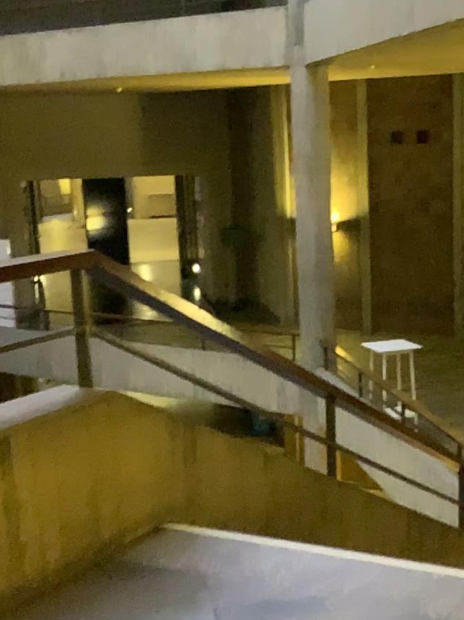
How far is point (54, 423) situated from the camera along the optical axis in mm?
3485

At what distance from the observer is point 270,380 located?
472cm

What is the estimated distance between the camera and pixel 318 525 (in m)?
3.98

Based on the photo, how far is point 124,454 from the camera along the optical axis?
146 inches

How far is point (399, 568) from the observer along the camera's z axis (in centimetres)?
341

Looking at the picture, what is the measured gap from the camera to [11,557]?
130 inches
